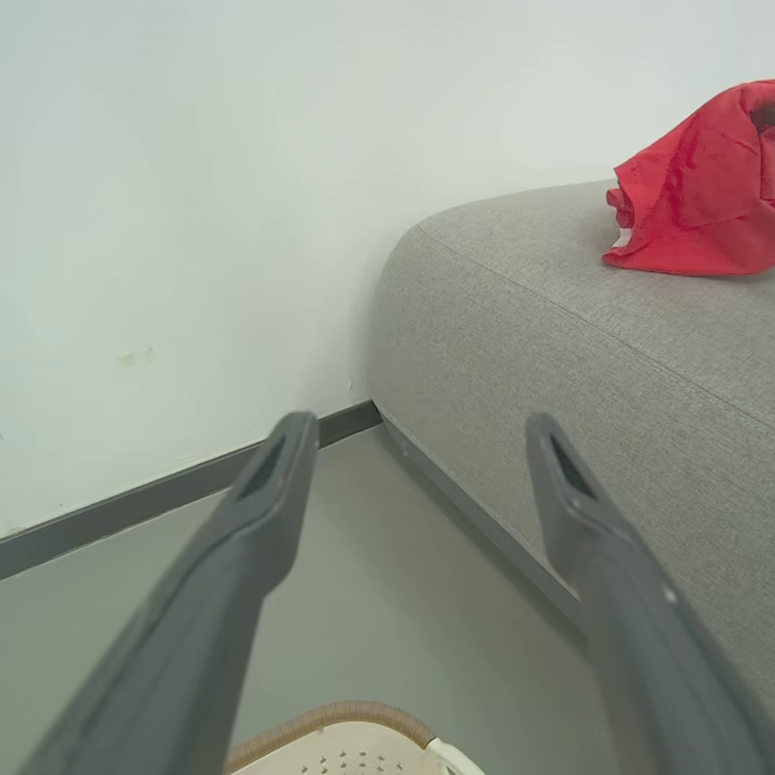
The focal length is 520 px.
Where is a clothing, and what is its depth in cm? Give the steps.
Position in the image: (722, 197)
Opposite edges: (672, 130), (770, 266)
Size in the image = √((770 - 672)² + (266 - 130)²) = 168 px
True size ≈ 13.1 cm
Distance from the camera = focal length × true size / size in the image = 520 × 13.1 / 168 = 40.5 cm
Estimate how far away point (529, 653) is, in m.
0.521
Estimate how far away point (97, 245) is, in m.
0.435
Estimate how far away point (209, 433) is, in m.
0.608
